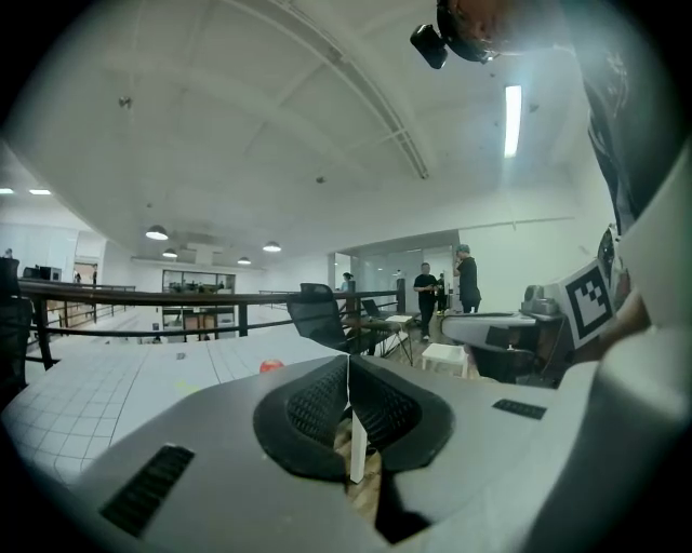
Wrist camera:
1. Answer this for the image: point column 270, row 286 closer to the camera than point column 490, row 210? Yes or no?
no
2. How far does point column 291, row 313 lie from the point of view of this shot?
1.17 m
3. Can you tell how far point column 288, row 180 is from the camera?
3.41 m
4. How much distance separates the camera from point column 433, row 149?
2.30 m
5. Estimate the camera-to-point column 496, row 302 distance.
2.28 m
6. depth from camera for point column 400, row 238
3.45 m
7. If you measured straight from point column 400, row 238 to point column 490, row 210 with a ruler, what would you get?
1.90 m
